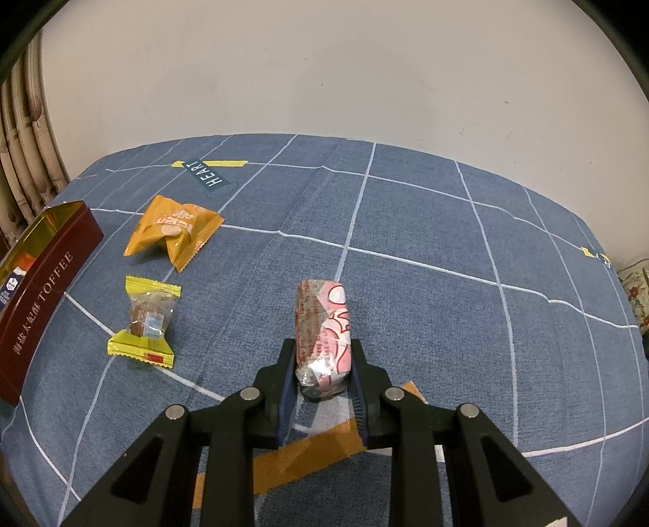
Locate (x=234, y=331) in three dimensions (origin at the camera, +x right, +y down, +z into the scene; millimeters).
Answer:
(-49, 30, 136)

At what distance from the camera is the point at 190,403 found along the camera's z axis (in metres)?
0.106

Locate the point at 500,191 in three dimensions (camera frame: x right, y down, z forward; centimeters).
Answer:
(24.7, -12.1, 26.0)

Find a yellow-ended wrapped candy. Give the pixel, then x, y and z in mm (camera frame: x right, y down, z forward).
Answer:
(146,320), at (-98, 23, 115)

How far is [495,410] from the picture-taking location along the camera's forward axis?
9.9 centimetres

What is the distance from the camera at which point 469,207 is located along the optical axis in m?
0.227

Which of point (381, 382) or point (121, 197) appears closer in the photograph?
point (381, 382)

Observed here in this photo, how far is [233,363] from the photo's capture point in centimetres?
12.3

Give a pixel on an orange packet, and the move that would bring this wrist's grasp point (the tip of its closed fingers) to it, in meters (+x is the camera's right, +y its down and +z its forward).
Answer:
(175, 231), offset (-0.109, -0.073, 0.032)

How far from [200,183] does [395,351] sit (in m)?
0.272

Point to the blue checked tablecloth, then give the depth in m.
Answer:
[446,243], 0.187 m

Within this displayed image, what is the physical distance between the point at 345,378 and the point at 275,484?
0.061 metres

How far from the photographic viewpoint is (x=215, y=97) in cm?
32.8

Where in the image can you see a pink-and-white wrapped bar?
(322, 328)

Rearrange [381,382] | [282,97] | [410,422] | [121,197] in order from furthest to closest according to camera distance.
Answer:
[282,97], [121,197], [381,382], [410,422]

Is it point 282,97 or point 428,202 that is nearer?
point 428,202

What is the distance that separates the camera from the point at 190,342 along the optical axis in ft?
0.426

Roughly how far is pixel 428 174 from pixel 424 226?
11.8 centimetres

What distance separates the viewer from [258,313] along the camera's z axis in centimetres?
14.4

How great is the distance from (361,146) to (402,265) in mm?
236

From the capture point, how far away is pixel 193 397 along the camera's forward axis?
10.8cm
